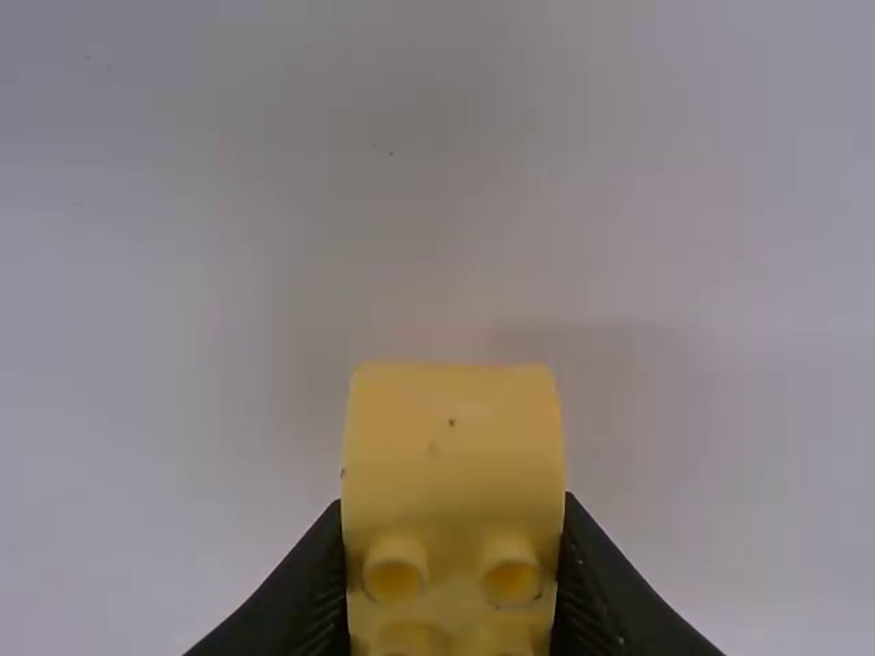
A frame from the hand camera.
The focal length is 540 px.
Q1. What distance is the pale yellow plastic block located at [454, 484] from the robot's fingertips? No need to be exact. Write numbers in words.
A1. Twenty-two millimetres

